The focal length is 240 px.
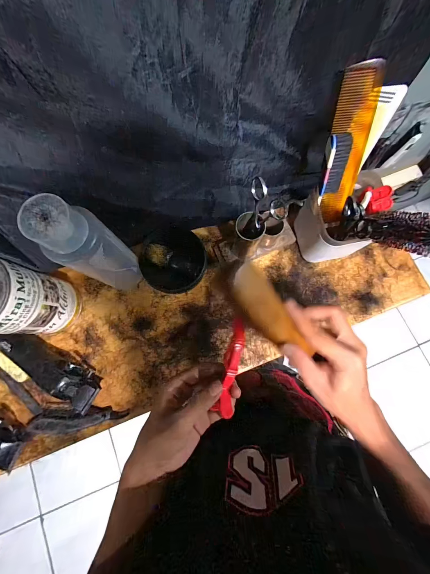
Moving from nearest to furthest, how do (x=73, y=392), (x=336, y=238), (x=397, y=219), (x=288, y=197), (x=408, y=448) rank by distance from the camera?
(x=397, y=219), (x=336, y=238), (x=73, y=392), (x=288, y=197), (x=408, y=448)

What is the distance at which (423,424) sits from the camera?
1.314 meters

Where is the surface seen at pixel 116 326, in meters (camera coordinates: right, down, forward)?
(-0.155, 0.062, 0.385)

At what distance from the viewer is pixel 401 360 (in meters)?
1.332

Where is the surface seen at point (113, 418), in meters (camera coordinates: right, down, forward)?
(-0.150, 0.194, 0.361)

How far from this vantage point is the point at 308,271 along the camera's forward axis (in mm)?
397

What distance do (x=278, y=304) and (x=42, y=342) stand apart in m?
0.362

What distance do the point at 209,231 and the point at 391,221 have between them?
25.3 cm

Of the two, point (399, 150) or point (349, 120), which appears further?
point (399, 150)

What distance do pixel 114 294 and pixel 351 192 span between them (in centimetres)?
37.6

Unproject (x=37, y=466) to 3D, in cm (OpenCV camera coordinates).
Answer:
(-83.0, 84.1, 114.5)

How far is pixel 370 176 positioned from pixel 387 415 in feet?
5.484

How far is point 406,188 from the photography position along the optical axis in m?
0.796

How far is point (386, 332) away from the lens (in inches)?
53.89

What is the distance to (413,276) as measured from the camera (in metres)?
0.390

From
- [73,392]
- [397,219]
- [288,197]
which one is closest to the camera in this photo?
[397,219]

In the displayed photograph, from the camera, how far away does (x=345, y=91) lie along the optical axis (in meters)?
0.243

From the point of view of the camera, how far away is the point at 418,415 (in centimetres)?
132.3

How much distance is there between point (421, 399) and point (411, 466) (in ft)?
4.626

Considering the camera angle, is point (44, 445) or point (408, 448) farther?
point (408, 448)

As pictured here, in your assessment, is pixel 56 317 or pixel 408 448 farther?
pixel 408 448

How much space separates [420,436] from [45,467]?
1945 millimetres

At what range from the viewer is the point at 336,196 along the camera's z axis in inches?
13.19
